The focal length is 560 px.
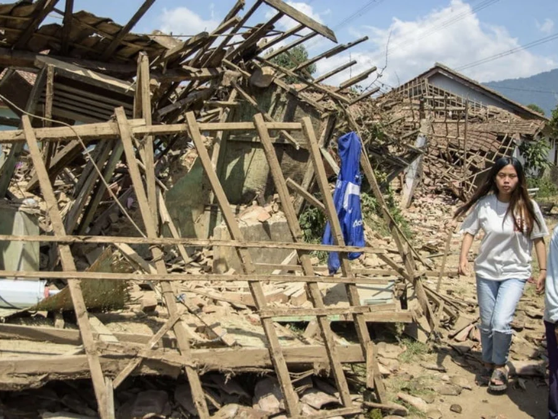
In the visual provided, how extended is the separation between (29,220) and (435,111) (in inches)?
663

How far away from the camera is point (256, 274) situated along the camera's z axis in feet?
14.0

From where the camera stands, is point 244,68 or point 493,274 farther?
point 244,68

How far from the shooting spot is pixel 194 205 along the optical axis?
379 inches

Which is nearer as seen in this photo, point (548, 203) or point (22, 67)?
point (22, 67)

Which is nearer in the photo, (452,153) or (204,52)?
(204,52)

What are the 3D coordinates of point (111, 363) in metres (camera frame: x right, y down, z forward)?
(-1.17, 1.07, 3.93)

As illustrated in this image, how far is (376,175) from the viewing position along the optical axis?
13914 mm

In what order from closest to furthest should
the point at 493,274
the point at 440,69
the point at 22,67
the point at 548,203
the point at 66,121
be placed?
the point at 493,274
the point at 22,67
the point at 66,121
the point at 548,203
the point at 440,69

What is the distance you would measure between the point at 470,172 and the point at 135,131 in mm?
17855

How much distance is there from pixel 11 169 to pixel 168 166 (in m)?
4.03

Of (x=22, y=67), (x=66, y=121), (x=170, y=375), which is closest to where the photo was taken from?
(x=170, y=375)

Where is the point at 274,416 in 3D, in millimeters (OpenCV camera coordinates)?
(-36, 1587, 4305)

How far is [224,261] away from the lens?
8.71 meters

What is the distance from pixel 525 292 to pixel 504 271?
409 cm

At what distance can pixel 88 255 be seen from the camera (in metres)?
8.35

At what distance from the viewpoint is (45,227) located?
850cm

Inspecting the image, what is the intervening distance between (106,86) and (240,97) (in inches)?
125

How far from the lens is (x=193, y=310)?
5.25 metres

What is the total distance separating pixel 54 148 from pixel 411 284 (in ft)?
16.1

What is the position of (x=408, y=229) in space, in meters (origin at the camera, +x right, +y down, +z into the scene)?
(3.02, 0.48, 13.04)

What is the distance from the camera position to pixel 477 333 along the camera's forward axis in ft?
21.2

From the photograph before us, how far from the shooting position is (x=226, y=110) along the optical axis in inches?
387
